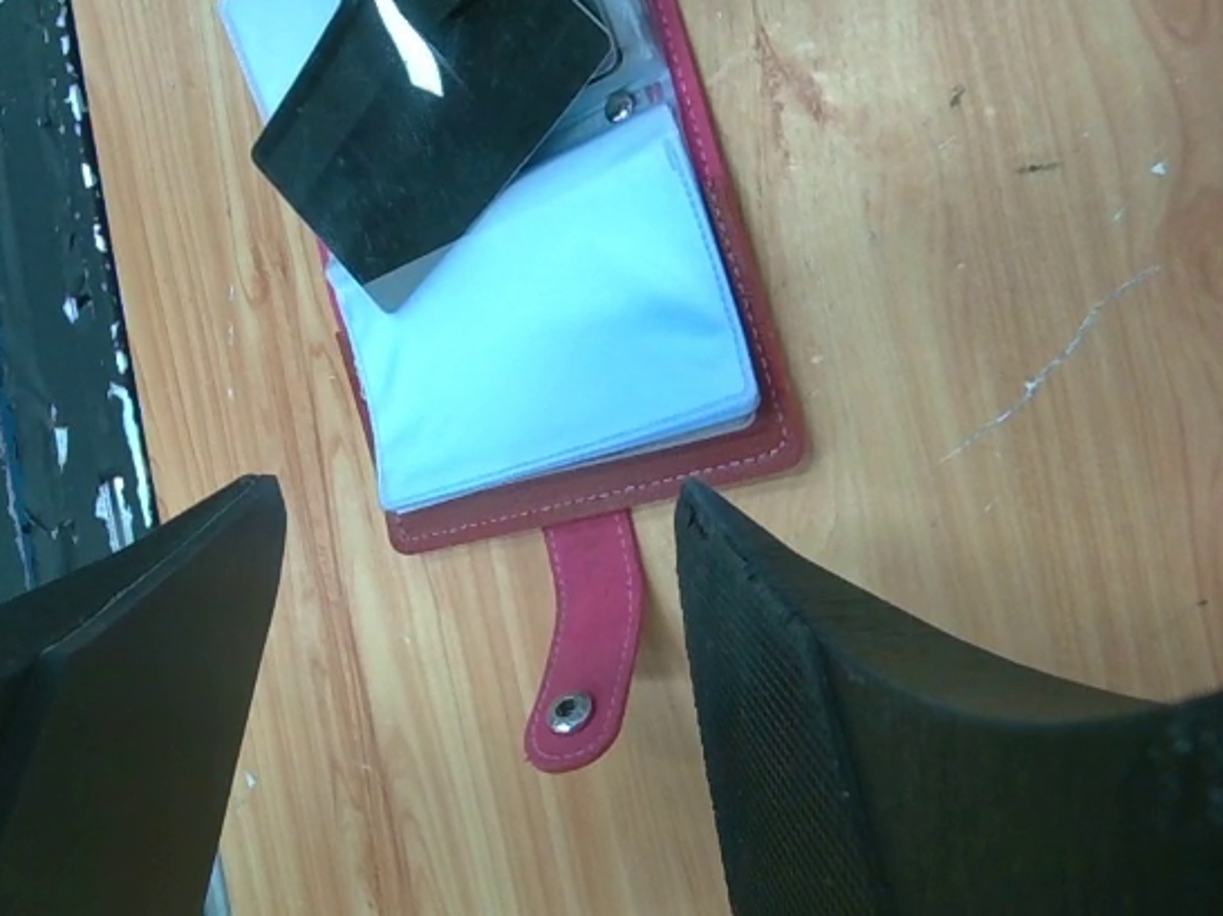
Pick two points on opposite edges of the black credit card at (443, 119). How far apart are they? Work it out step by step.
Actual size ≈ 5.2 cm
Opposite edges: (332, 20), (509, 179)
Size in pixels = √((509 - 332)² + (179 - 20)²) = 238 px
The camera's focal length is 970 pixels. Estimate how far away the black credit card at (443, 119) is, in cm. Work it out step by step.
Depth = focal length × actual size / size in pixels = 970 × 5.2 / 238 = 21.2 cm
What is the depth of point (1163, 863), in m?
0.04
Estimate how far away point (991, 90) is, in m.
0.17
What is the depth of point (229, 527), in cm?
12.3
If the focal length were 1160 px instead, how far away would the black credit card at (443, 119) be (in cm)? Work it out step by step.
Depth = focal length × actual size / size in pixels = 1160 × 5.2 / 238 = 25.3 cm
